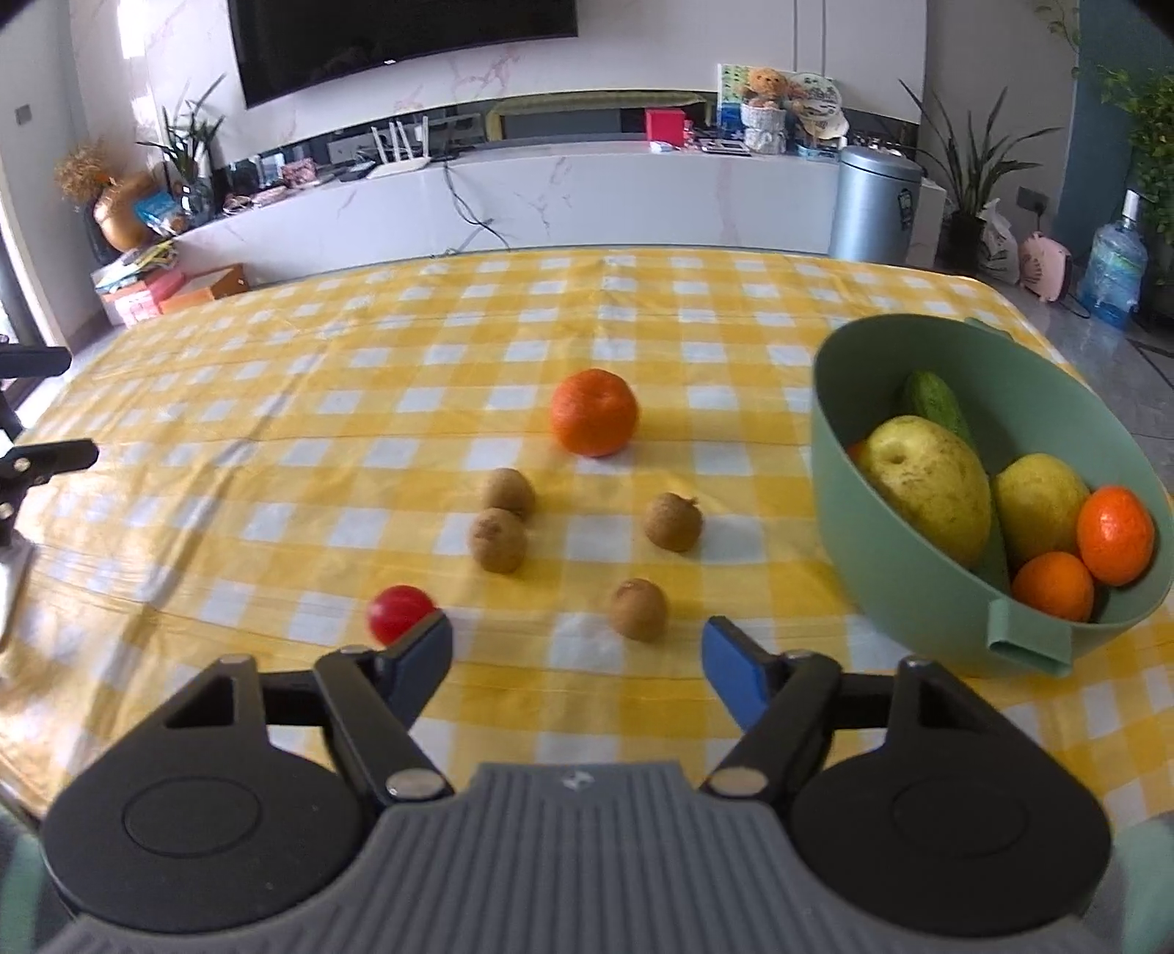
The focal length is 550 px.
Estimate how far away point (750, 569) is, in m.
0.24
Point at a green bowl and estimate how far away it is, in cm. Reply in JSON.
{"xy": [1021, 405], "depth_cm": 23.9}
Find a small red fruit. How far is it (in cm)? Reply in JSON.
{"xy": [397, 607], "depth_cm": 21.3}
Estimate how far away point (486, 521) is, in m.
0.24
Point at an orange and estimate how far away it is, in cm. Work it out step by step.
Location: (593, 405)
Edges: (550, 412), (638, 412)
Apparent size = 638 − 550 = 88 px
Real size ≈ 4.6 cm
Distance from the camera = focal length × real size / apparent size = 550 × 4.6 / 88 = 28.8 cm
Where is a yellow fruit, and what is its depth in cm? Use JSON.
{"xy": [931, 478], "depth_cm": 16.1}
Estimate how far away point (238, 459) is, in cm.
32.5
